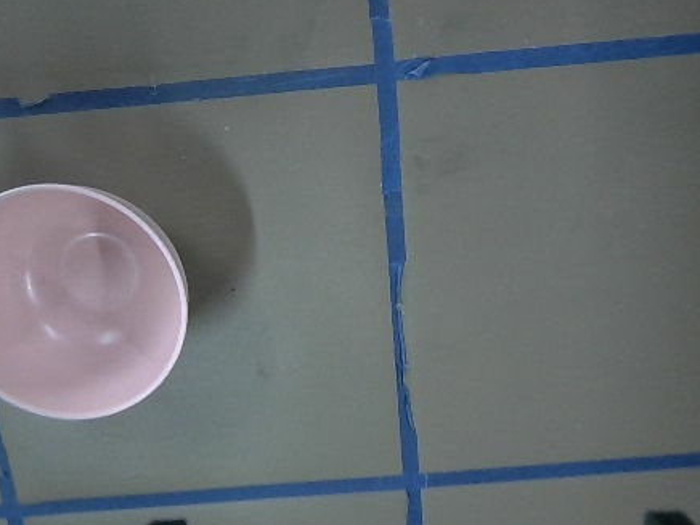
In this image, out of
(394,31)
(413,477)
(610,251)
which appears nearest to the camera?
(394,31)

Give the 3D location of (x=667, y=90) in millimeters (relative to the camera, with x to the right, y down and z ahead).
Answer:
(162, -88, 381)

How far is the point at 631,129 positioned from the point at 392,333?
167 mm

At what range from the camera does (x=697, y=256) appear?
0.403 meters

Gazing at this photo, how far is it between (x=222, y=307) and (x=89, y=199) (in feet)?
0.300

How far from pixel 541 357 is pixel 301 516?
0.566ft

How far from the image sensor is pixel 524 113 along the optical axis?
385 mm

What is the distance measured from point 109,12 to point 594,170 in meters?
0.261

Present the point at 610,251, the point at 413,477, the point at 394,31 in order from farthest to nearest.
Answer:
the point at 413,477
the point at 610,251
the point at 394,31

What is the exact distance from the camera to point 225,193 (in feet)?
1.306

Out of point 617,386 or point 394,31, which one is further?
point 617,386

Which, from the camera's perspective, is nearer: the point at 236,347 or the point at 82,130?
the point at 82,130

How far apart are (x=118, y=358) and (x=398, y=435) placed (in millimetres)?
165

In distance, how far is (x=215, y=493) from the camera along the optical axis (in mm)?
446

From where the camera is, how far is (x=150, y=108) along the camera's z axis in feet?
1.269

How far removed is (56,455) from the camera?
0.441m

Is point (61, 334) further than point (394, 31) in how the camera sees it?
Yes

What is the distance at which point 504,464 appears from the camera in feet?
1.438

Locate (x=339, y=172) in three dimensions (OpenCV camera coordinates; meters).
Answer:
(-0.005, -0.047, 0.394)

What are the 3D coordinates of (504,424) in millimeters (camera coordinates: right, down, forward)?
(90, 94, 431)

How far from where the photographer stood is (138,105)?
15.20 inches

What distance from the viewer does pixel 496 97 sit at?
0.383m

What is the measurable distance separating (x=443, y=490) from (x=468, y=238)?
0.507 feet
